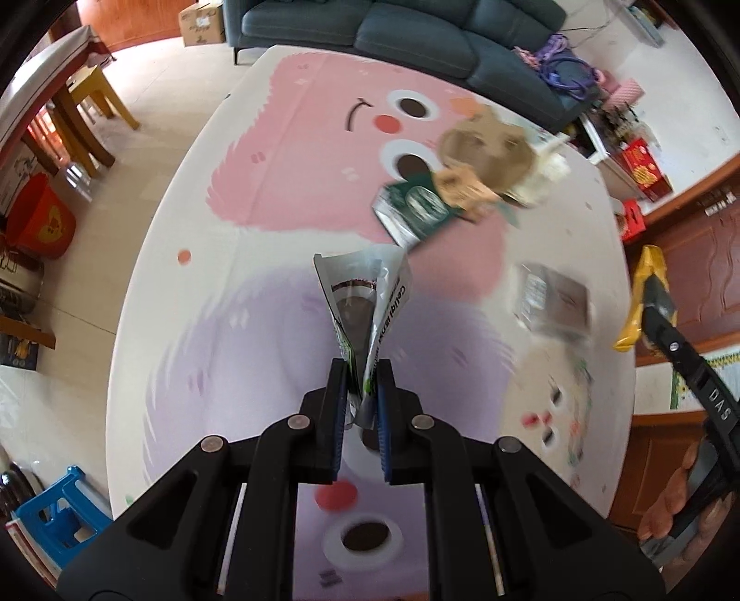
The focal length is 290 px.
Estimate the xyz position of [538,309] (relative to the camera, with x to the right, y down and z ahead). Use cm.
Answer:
(16.6, 1.5, 23.6)

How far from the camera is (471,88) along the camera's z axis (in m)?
1.219

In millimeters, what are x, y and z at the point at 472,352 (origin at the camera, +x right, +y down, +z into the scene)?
(94, 51, 232)

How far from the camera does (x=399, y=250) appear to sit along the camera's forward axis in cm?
13.9

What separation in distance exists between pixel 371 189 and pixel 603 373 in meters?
0.370

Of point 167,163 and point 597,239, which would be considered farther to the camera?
point 167,163

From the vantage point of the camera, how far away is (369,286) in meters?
0.121

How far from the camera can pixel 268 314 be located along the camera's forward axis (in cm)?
20.4

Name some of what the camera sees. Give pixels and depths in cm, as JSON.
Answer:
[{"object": "mat", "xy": [259, 194], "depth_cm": 22.8}]

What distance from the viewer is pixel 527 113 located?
49.62 inches

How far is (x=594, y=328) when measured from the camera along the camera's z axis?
11.12 inches

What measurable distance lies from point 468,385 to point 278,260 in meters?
0.187

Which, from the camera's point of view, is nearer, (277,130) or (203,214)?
(203,214)

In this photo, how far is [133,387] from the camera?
16.2 cm

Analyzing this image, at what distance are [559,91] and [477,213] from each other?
1.850 metres

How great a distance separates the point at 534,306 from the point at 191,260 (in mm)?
306

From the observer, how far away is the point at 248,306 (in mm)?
202

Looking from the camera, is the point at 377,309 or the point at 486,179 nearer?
the point at 377,309
